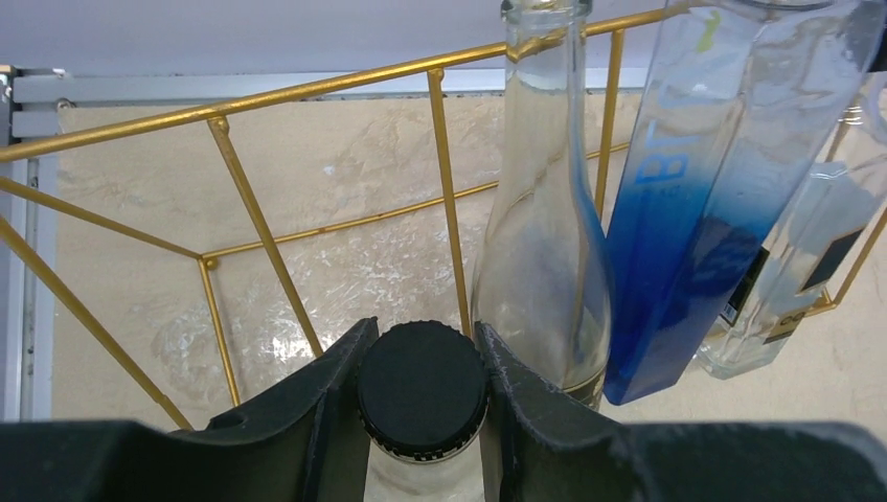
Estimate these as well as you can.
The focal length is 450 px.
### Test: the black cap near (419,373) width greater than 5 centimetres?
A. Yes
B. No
B. No

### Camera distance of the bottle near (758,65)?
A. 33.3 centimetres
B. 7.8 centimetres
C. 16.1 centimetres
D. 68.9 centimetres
C. 16.1 centimetres

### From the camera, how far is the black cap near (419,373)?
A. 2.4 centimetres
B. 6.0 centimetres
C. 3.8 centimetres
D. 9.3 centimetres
D. 9.3 centimetres

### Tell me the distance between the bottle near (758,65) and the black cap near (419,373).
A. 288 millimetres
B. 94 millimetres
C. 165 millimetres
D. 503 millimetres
C. 165 millimetres

